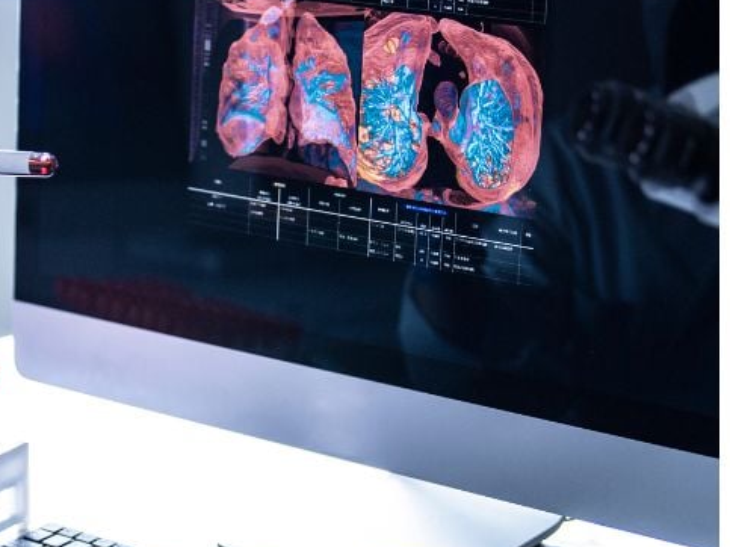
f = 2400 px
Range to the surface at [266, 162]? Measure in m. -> about 1.59 meters
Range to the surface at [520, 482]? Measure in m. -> about 1.53 meters
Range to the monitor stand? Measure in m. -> about 1.66 meters
